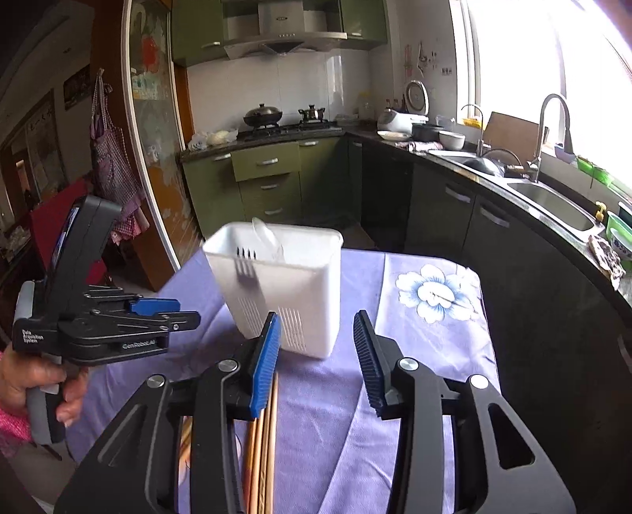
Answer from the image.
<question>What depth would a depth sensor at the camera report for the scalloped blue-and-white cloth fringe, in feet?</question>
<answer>not visible</answer>
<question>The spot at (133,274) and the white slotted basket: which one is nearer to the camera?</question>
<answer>the white slotted basket</answer>
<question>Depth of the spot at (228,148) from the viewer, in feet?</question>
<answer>around 5.1 ft</answer>
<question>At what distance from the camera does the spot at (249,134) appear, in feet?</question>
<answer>around 6.0 ft</answer>
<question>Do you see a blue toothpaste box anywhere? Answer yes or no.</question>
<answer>no</answer>
